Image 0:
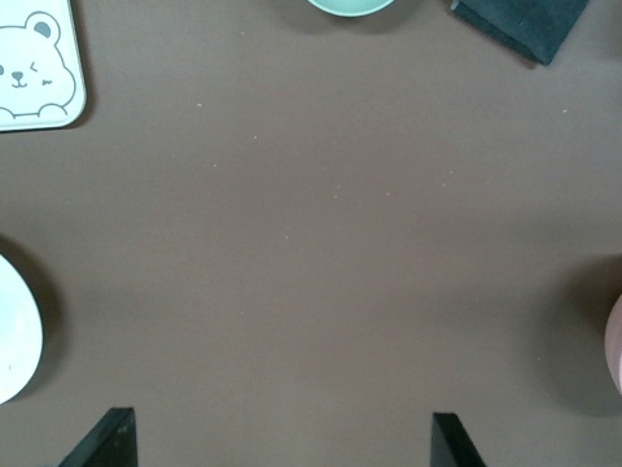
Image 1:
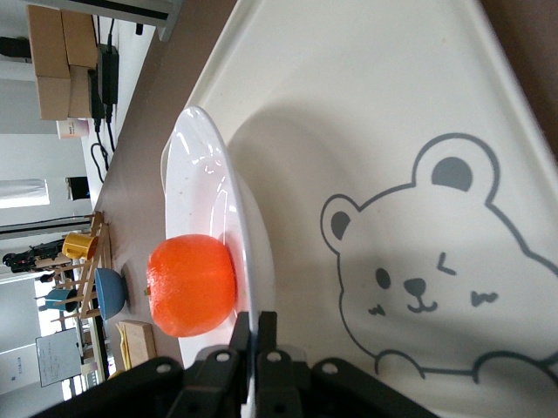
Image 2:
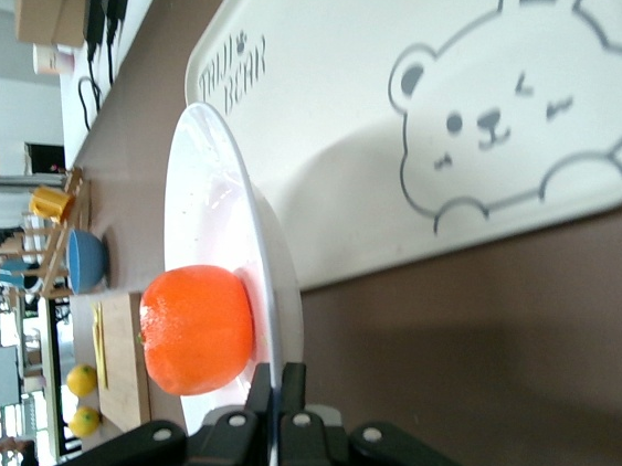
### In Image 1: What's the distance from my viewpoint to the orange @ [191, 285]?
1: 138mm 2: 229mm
2

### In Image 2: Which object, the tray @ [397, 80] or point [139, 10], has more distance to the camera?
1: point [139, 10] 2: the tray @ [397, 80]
1

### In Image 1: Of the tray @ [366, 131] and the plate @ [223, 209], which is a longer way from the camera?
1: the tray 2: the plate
2

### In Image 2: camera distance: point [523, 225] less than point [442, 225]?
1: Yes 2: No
1

